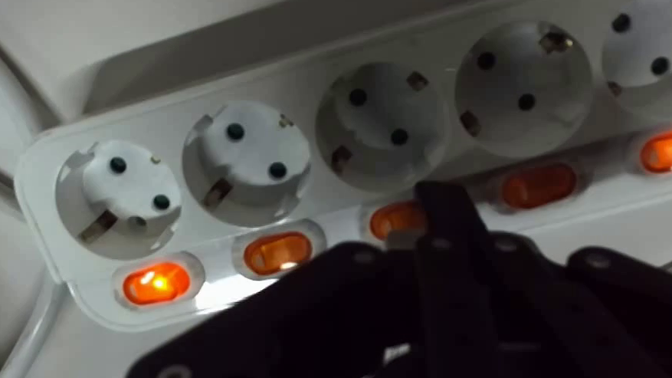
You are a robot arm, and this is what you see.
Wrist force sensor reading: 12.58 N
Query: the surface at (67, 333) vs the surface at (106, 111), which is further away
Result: The surface at (67, 333)
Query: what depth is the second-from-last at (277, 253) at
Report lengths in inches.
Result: 7.1 inches
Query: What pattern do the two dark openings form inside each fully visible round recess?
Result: Each recess contains a pair of small, round, dark holes set side by side.
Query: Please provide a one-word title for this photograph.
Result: Electricity
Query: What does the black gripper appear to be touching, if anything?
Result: An orange switch
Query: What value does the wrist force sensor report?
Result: The wrist force sensor reports 12.58 N.
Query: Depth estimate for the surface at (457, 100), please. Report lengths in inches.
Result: 6.5 inches
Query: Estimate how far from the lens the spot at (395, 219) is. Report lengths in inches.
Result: 7.0 inches
